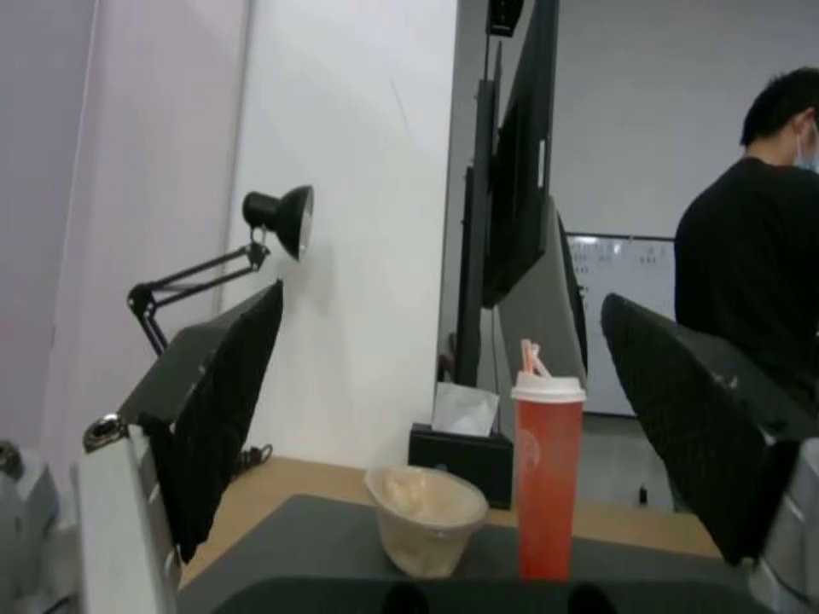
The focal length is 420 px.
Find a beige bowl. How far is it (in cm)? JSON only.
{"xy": [414, 500], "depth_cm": 60.4}
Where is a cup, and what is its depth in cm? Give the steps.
Location: (550, 402)
Edge pixels: (516, 474), (575, 480)
Size in pixels = √((575 - 516)² + (480 - 474)²) = 59 px
Real size ≈ 6.7 cm
Distance = focal length × real size / size in pixels = 420 × 6.7 / 59 = 47.7 cm
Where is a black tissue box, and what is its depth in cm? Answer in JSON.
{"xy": [482, 461], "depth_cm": 79.4}
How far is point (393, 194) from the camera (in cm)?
99.9
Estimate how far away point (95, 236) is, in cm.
102.2
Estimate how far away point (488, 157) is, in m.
1.101
